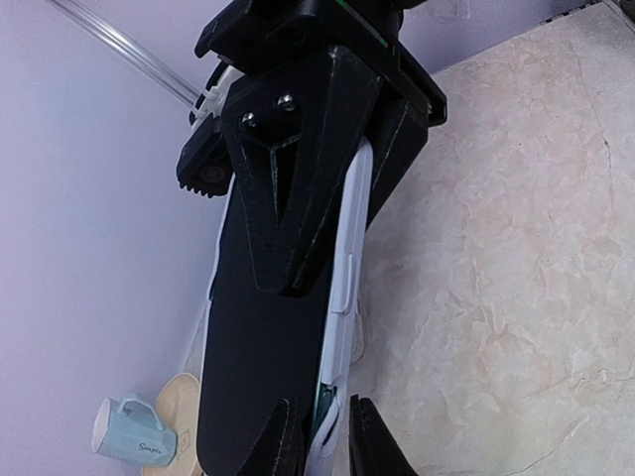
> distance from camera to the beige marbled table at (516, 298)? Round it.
22 cm
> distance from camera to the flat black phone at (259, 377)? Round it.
12 cm
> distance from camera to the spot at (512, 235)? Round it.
25 cm
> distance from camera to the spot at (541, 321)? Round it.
20 cm
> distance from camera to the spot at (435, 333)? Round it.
26 cm
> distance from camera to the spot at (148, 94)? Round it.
63 cm
